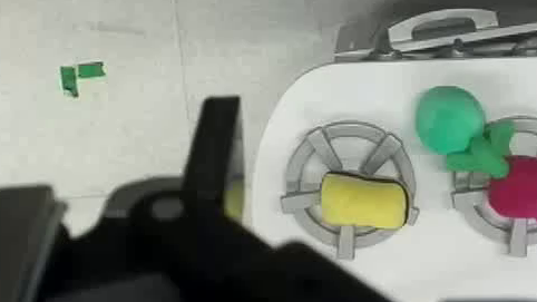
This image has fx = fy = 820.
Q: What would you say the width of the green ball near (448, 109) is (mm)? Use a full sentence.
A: The physical width of the green ball near (448, 109) comes out to 66mm.
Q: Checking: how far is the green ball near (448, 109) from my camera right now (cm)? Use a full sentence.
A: The estimated depth of the green ball near (448, 109) from the camera is 79.6cm.
